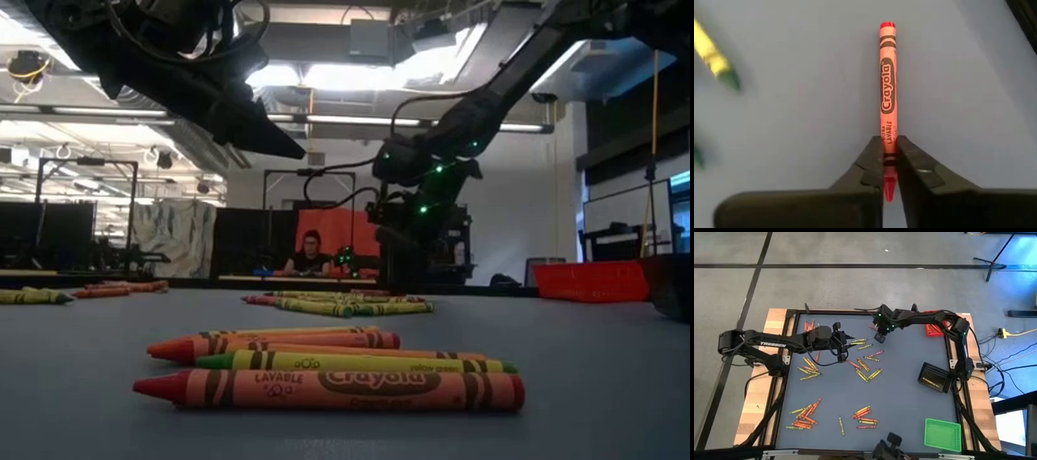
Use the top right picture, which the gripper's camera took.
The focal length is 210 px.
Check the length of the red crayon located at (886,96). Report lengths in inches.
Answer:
3.6 inches
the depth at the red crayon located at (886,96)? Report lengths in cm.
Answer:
10.6 centimetres
